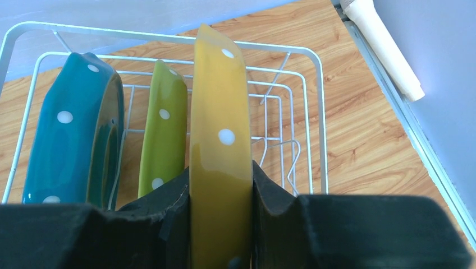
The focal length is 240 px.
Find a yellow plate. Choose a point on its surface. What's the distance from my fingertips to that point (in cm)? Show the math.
Where the fingertips would meet: at (225, 162), depth ≈ 14.9 cm
Yellow plate: at (220, 134), depth ≈ 9.9 cm
Ahead = object depth - fingertip depth = 9.9 - 14.9 = -5.0 cm
Right of the fingertips ≈ 0.0 cm
Down from the fingertips ≈ -1.7 cm
Total distance = sqrt(ahead^2 + right^2 + down^2) = sqrt((-5.0)^2 + 0.0^2 + (-1.7)^2) = 5.3 cm
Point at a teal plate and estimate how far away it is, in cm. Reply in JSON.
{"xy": [73, 165], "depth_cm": 13.7}
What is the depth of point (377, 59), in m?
0.438
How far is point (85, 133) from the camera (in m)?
0.145
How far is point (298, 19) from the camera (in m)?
0.417
